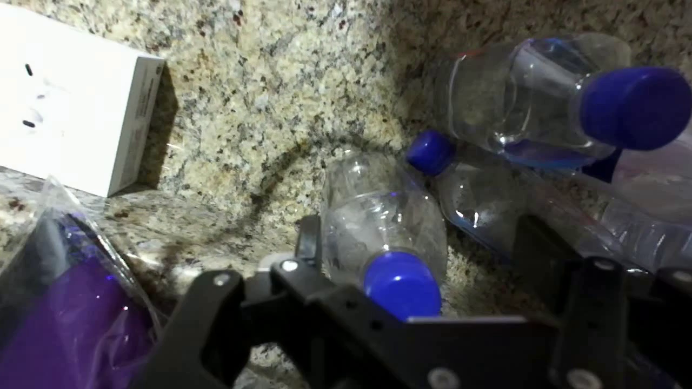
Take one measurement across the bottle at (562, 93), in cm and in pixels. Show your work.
Actual span ~ 6.1 cm
Edges: (557, 37), (570, 168)
Span in pixels = sqrt((570 - 557)**2 + (168 - 37)**2) = 132 px
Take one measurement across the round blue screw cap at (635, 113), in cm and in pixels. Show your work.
Actual span ~ 2.9 cm
Edges: (635, 67), (635, 149)
Span in pixels = 149 - 67 = 82 px
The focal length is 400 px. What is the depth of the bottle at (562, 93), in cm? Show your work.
Distance from the camera = focal length * actual span / span in pixels = 400 * 6.1 / 132 = 18.5 cm
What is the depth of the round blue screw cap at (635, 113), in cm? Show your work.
Distance from the camera = focal length * actual span / span in pixels = 400 * 2.9 / 82 = 14.1 cm
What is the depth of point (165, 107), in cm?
30.2
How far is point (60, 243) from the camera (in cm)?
18.3
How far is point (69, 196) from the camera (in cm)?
19.7
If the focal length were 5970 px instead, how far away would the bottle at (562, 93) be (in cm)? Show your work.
Distance from the camera = focal length * actual span / span in pixels = 5970 * 6.1 / 132 = 275.9 cm
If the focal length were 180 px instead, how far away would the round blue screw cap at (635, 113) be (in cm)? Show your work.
Distance from the camera = focal length * actual span / span in pixels = 180 * 2.9 / 82 = 6.4 cm
